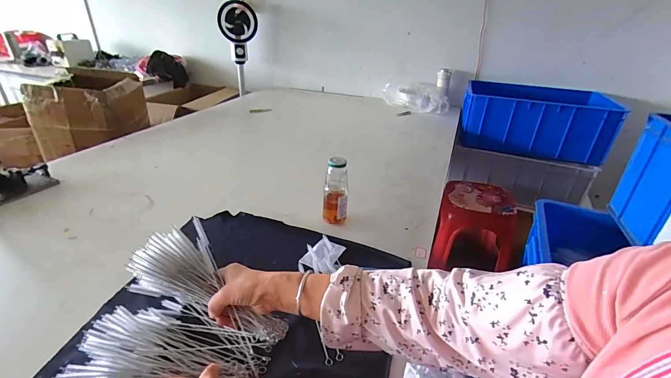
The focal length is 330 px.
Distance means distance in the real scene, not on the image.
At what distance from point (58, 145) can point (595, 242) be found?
6.477ft

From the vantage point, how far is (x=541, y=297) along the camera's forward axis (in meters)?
0.273

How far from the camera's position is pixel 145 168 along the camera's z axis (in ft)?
3.352

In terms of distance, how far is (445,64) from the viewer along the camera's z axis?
2.158 m

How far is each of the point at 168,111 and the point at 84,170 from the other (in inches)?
38.94

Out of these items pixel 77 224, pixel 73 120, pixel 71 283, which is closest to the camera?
pixel 71 283

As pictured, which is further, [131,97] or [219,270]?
[131,97]

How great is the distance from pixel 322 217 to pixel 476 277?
511 mm

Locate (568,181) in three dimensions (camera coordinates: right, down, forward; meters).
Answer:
(0.947, -0.031, 1.329)

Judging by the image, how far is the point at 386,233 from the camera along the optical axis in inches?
29.99

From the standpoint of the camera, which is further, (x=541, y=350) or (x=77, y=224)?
(x=77, y=224)

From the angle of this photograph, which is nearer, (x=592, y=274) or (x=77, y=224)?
(x=592, y=274)

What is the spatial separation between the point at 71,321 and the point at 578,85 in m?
2.022

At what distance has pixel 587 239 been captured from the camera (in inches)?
29.94

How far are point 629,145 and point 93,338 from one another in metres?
2.052

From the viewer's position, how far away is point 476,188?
141.6 cm

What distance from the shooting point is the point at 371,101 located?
1.798 m

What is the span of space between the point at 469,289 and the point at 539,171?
4.184ft

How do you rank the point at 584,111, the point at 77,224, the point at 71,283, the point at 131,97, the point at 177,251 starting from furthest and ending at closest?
the point at 131,97 > the point at 584,111 > the point at 77,224 > the point at 71,283 > the point at 177,251

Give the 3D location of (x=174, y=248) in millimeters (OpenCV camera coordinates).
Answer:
(-234, 87, 474)

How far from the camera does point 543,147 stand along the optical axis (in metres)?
1.387

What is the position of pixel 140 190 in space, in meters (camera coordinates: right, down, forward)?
(-0.539, 0.003, 0.902)

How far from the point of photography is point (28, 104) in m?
1.353
